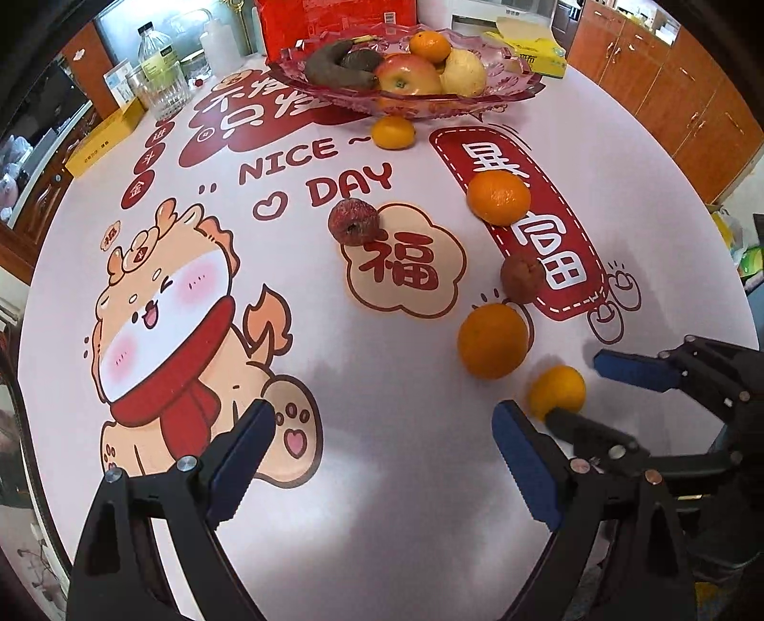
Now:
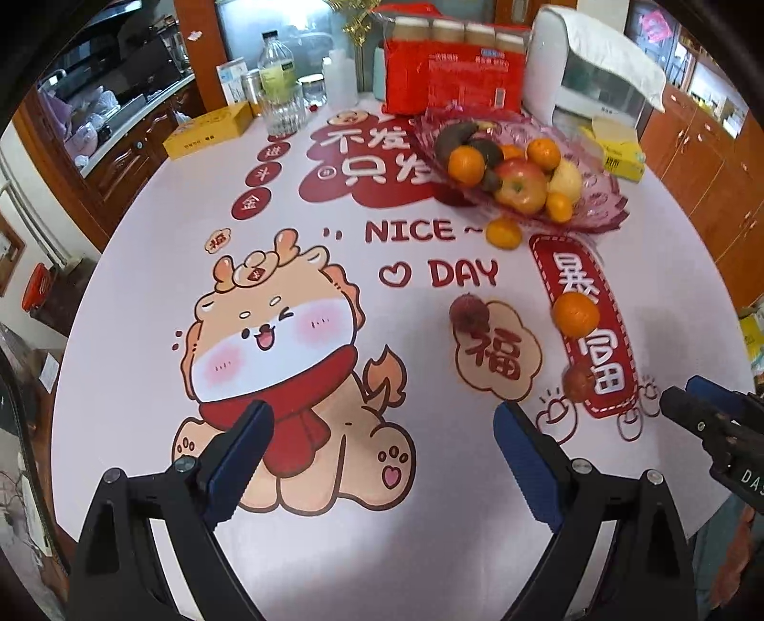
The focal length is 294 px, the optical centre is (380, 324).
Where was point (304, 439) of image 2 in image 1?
[198, 415]
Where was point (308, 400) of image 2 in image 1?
[194, 370]
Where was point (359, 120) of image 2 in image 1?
[242, 78]
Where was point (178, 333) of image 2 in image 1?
[86, 340]
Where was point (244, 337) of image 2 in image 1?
[134, 322]
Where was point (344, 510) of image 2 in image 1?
[257, 494]
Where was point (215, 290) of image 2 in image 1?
[109, 284]
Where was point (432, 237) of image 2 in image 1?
[311, 158]
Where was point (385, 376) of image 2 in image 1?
[266, 320]
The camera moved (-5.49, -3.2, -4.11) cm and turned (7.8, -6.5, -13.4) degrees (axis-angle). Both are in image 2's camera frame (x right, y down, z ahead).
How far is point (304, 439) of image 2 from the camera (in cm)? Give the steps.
Match in image 1: (198, 415)
Lens distortion: too large to triangulate
Depth by eye ≈ 20.0 cm
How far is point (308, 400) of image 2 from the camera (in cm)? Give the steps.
Match in image 1: (194, 370)
Lens distortion: too large to triangulate
Depth by eye ≈ 21.3 cm
